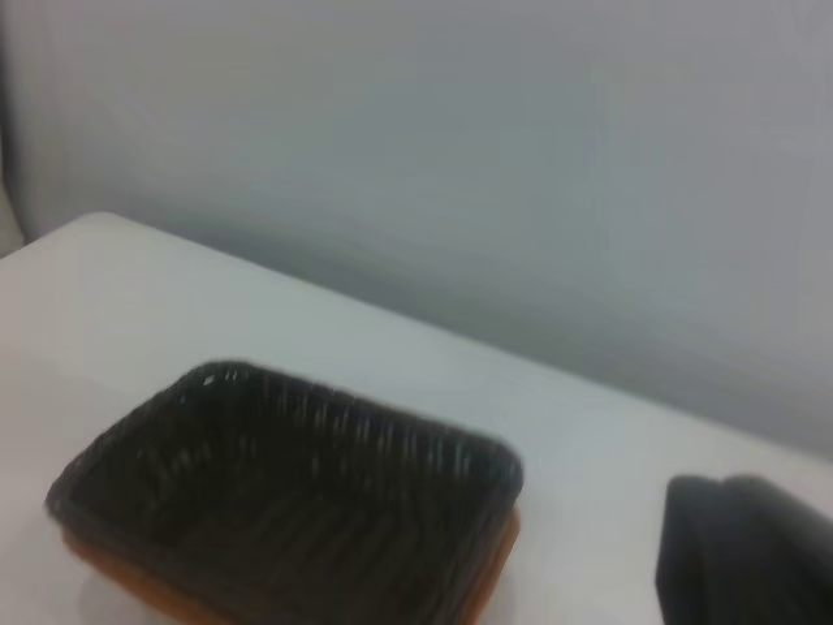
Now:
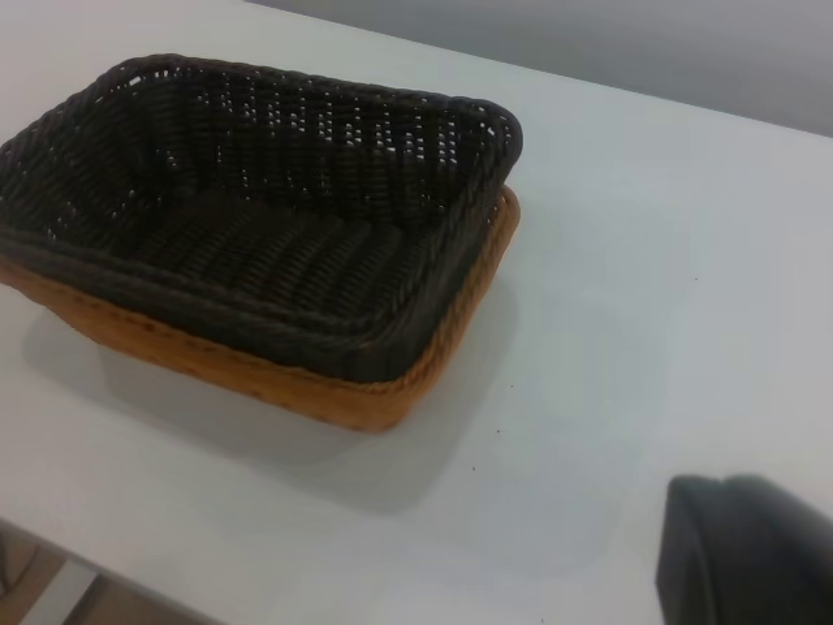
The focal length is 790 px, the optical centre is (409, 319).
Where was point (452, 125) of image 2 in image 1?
[467, 454]
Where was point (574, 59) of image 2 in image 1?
[579, 364]
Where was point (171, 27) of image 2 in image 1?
[239, 306]
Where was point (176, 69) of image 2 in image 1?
[244, 375]
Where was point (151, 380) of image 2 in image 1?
out of view
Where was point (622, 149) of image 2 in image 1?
[615, 461]
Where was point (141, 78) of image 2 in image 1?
[213, 379]
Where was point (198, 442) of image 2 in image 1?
out of view
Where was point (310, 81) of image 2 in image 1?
[354, 400]
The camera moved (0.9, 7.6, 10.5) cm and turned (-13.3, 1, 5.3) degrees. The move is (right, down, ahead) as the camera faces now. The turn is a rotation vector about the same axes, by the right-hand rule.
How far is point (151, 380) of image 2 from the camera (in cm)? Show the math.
Match in image 1: out of view, so can't triangulate
Estimated depth ~ 49.2 cm
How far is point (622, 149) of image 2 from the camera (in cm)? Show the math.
Match in image 1: (615, 461)
Lens distortion: small
Corrected for the turn = (615, 461) rotated by (13.3, -1, -5.3) degrees = (602, 257)
Parallax in y = 257 - 149 = 108 px
Pixels from centre = 257 - 319 = -62 px
Depth = (focal length * move down - pixels from centre * move ahead) / parallax = (790 * 7.6 - (-62) * 10.5) / 108 = (6004 - (-651)) / 108 = 6655 / 108 = 61.6 cm
